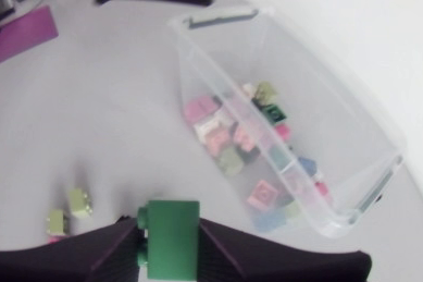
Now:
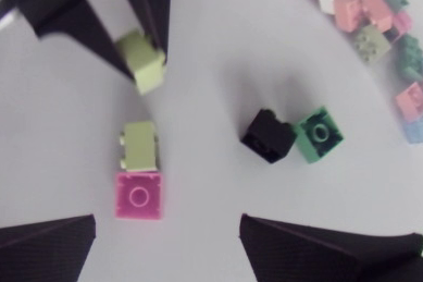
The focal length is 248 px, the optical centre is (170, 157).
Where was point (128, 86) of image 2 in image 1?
[61, 189]
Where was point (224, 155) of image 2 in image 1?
hidden
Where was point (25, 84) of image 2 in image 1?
[4, 172]
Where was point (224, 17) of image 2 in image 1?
[125, 149]
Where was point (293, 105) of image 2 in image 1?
hidden
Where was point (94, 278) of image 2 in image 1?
out of view
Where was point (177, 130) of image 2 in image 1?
[82, 219]
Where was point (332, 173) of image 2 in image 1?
hidden
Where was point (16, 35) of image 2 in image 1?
[2, 133]
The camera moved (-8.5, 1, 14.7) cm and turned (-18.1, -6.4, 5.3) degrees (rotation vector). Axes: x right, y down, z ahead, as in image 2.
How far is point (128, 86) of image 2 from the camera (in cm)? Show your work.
In image 1: (61, 189)
Lens distortion: too large to triangulate
Depth by eye ≈ 20.1 cm
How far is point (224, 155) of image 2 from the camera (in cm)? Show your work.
In image 1: hidden, so can't triangulate
Depth by eye ≈ 18.5 cm
